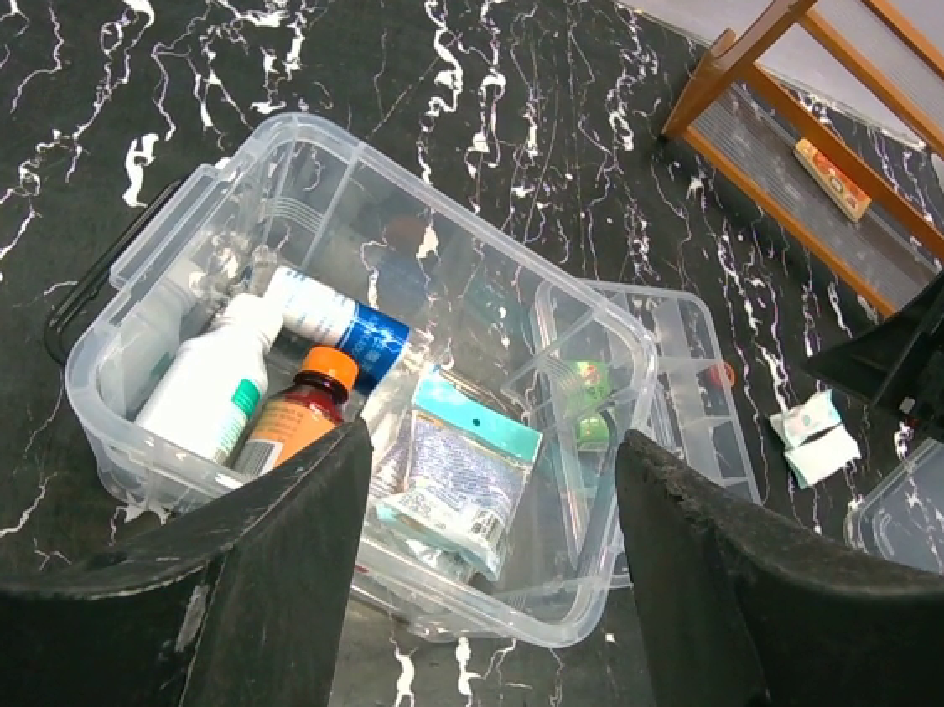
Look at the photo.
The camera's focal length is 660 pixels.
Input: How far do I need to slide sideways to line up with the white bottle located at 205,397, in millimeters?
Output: left by 132
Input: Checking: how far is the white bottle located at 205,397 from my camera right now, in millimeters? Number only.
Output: 298
